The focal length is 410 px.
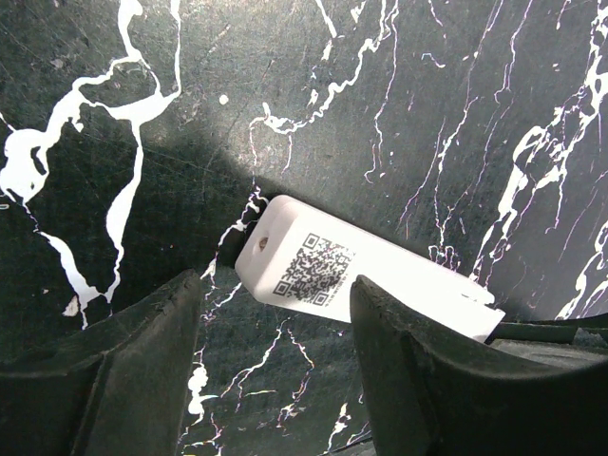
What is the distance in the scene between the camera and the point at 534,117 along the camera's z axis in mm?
204

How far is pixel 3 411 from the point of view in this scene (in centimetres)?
4.7

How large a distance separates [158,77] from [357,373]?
188mm

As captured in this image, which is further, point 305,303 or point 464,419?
point 305,303

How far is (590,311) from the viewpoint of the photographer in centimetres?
37.4

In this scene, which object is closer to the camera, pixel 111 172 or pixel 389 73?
pixel 111 172

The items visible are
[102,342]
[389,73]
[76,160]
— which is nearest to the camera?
[102,342]

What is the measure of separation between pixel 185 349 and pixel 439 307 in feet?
0.408

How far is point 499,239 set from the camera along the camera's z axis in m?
0.241

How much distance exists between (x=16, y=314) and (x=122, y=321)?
5.3cm

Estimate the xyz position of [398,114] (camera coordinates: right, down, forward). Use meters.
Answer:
(0.036, -0.044, 0.161)

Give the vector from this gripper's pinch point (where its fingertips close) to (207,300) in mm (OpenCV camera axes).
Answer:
(-26, 9, 8)

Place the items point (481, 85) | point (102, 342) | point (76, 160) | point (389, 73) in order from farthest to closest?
1. point (481, 85)
2. point (389, 73)
3. point (76, 160)
4. point (102, 342)

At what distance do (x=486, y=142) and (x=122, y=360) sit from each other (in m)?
0.181

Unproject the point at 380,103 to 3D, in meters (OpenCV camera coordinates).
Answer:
(0.028, -0.046, 0.154)

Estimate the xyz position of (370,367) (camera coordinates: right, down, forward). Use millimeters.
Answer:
(19, 40, 118)

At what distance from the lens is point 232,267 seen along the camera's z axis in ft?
0.508

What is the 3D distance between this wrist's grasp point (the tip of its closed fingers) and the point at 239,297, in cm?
2.3

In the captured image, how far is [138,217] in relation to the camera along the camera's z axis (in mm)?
127

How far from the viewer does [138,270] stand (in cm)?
13.5

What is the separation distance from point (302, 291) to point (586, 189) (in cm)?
21.5

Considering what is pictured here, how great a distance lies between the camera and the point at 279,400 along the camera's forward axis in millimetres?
209

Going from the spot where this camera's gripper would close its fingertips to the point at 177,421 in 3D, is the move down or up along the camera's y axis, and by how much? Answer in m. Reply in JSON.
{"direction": "down", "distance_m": 0.037}

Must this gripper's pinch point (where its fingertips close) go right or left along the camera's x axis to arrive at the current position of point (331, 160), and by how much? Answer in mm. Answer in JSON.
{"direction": "right", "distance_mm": 21}

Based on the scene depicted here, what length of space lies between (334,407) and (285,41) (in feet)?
0.651

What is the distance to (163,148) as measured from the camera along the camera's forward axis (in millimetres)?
122

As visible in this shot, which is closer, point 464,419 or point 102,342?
point 464,419
